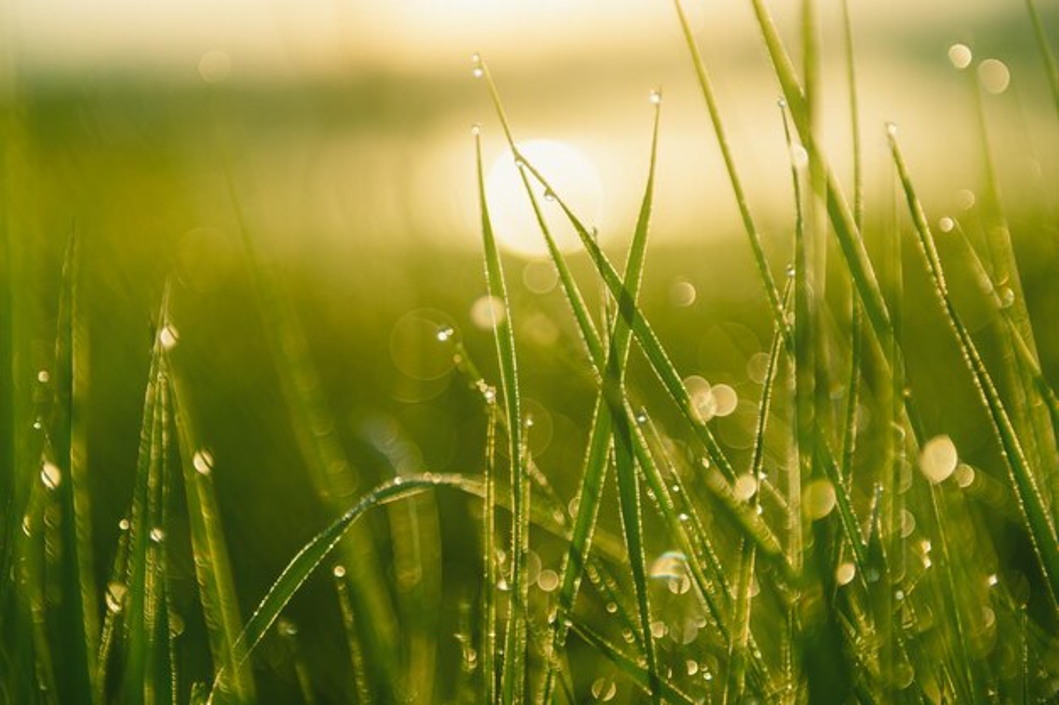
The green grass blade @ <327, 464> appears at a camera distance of 12 in.
